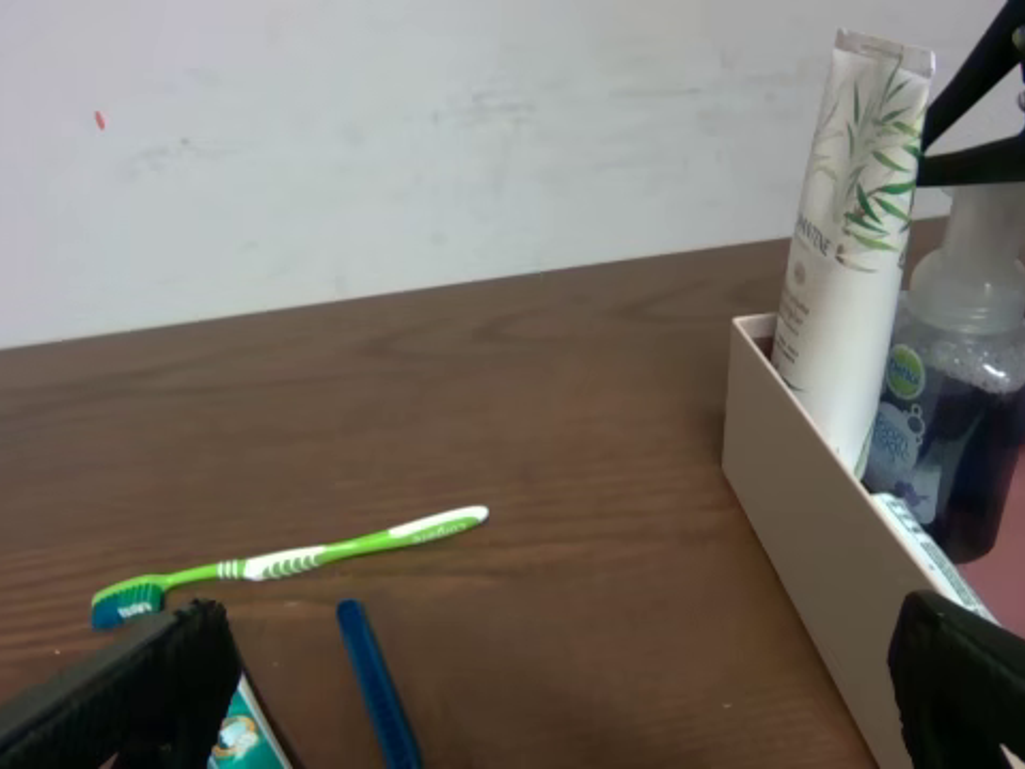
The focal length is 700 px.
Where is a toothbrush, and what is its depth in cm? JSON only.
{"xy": [129, 599], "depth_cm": 31.5}
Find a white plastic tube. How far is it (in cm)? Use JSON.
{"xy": [842, 287], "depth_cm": 25.7}
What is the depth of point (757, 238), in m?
0.645
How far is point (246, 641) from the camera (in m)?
0.302
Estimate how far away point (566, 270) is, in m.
0.621
